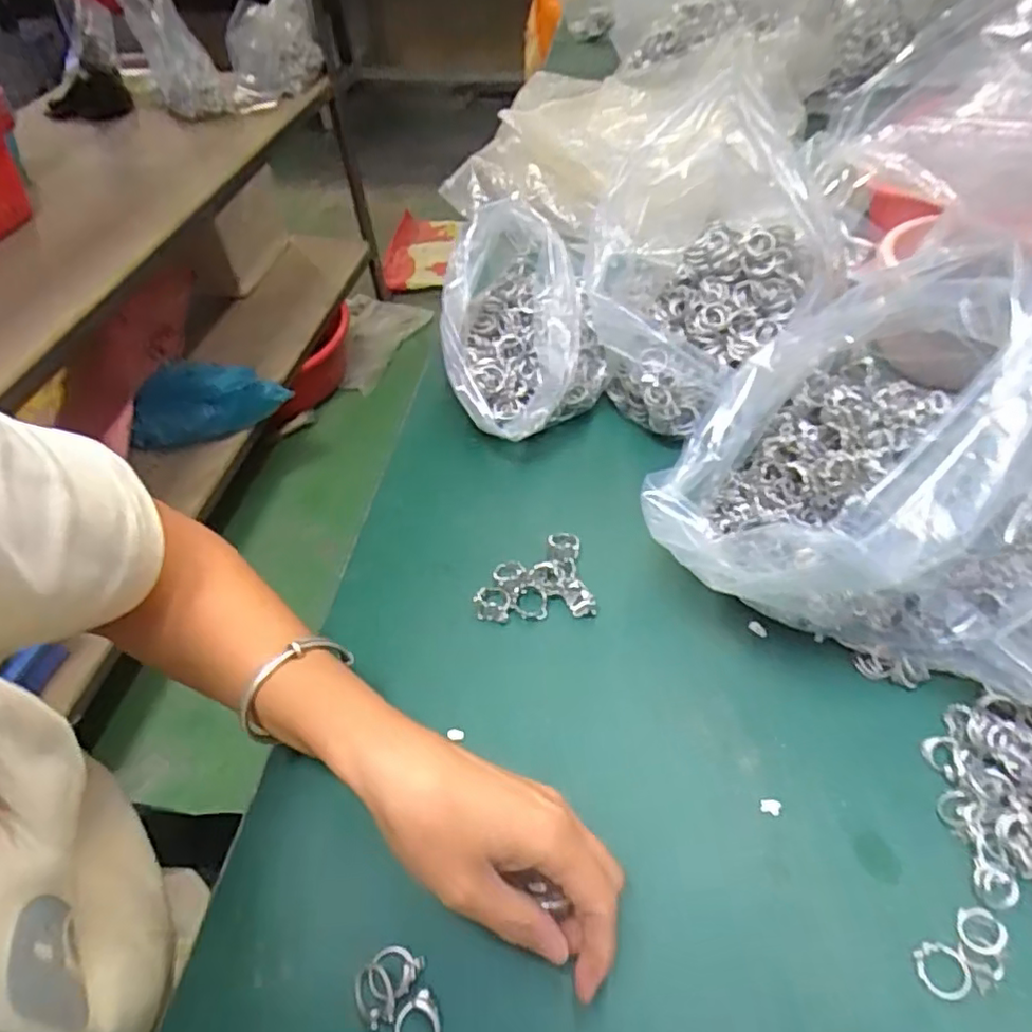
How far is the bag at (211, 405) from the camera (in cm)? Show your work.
Endpoints: (136, 397), (291, 397)
Actual size ≈ 28.6 cm
Apparent size = 291 − 136 = 155 px
Focal length ≈ 670 px
Depth = focal length × actual size / apparent size = 670 × 28.6 / 155 = 123.6 cm
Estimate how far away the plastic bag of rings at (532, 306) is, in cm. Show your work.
Endpoints: (480, 207), (542, 429)
Actual size ≈ 17.0 cm
Apparent size = √((542 − 480)² + (429 − 207)²) = 230 px
Depth = focal length × actual size / apparent size = 670 × 17.0 / 230 = 49.5 cm
